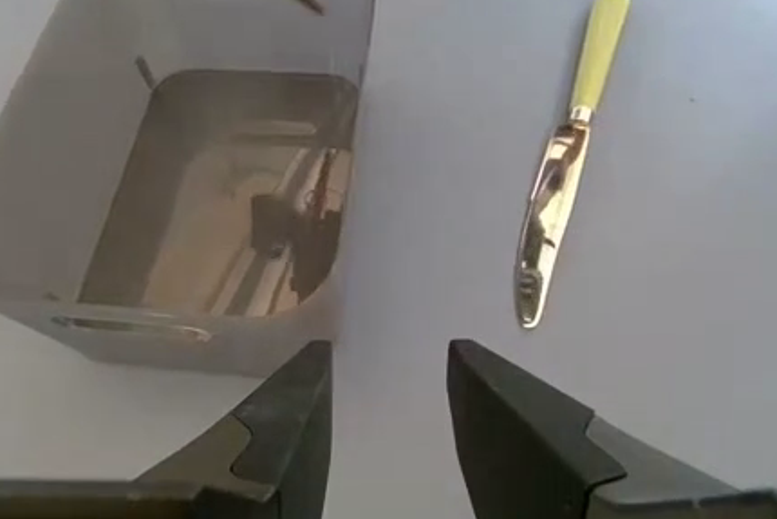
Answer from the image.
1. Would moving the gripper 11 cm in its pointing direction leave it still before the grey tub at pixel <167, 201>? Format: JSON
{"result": true}
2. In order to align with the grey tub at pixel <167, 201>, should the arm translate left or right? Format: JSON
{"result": "left"}
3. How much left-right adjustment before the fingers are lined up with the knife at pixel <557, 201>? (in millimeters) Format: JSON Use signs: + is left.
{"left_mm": -98}
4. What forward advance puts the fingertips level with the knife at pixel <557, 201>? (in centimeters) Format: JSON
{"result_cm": 18.2}
